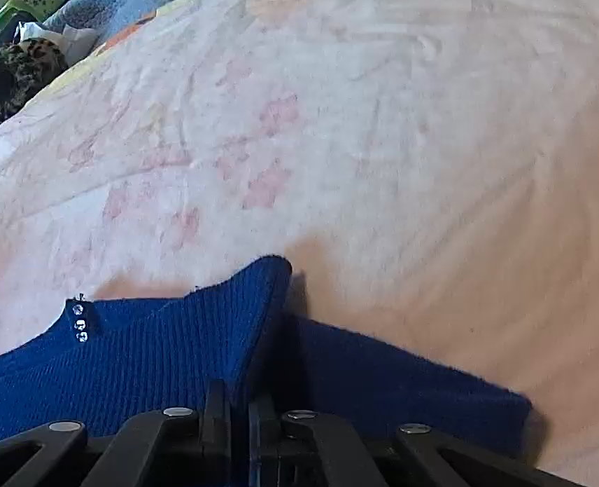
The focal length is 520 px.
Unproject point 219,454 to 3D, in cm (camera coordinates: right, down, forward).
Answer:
(-1.4, 3.9, 9.0)

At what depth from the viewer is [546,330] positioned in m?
0.124

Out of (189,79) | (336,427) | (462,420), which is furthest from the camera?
(189,79)

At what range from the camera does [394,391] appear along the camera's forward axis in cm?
12.5

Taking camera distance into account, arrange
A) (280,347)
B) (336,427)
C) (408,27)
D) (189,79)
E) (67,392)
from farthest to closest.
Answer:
(189,79) → (408,27) → (67,392) → (280,347) → (336,427)

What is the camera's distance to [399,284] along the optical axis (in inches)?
6.13

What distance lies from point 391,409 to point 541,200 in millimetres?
75

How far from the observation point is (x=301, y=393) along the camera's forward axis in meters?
0.132

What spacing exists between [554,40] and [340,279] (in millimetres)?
119

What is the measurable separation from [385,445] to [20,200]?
0.369 metres

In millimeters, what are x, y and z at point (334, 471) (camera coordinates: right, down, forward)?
(6, 34, 74)

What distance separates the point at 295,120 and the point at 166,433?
167 mm

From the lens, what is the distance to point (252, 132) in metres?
0.239

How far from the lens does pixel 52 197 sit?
0.331 meters

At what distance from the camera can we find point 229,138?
0.813ft

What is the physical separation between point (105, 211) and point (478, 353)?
219 mm

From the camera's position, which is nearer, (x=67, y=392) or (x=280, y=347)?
(x=280, y=347)

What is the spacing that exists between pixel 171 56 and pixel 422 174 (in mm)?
238

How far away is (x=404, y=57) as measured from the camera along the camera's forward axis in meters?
0.209

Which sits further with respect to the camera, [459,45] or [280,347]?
[459,45]

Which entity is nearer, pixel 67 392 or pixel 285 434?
pixel 285 434

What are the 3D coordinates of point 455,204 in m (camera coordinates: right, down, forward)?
(0.049, -0.012, 0.159)

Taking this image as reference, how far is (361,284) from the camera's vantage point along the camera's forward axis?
163 millimetres
